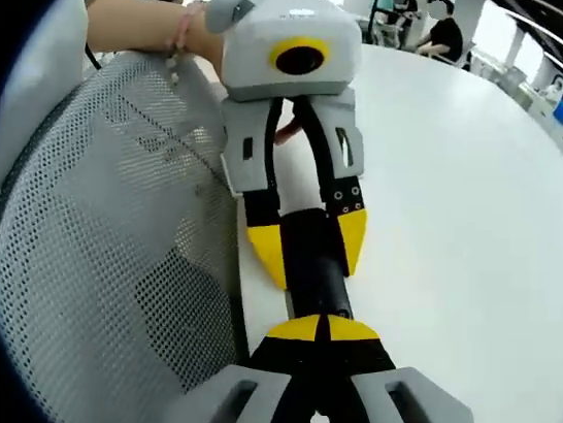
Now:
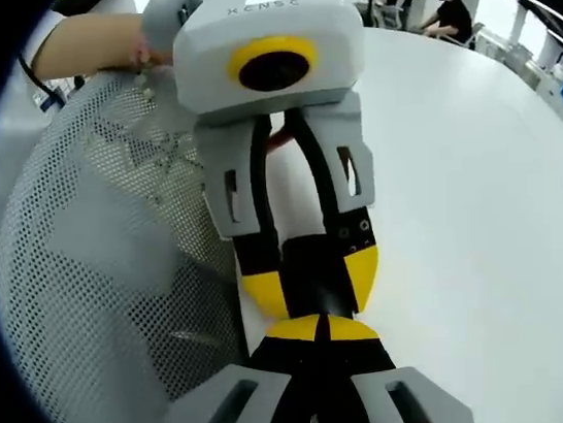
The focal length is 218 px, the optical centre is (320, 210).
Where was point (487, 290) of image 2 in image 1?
[472, 276]
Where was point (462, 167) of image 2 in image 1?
[448, 170]
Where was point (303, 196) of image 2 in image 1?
[304, 182]
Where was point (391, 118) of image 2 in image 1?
[385, 125]
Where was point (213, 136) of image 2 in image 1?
[243, 111]
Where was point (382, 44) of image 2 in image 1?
[380, 60]
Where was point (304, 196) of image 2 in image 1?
[305, 182]
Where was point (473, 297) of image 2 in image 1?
[459, 281]
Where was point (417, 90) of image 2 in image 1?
[410, 103]
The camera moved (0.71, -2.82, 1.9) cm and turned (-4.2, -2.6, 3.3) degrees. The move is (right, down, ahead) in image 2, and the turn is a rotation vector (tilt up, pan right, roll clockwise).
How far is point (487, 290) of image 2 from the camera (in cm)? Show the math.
Same point in image 1: (472, 276)
Lens distortion: too large to triangulate
Depth by eye: about 14.0 cm
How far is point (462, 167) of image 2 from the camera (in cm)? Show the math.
Same point in image 1: (448, 170)
Lens distortion: too large to triangulate
Depth by eye: about 20.8 cm
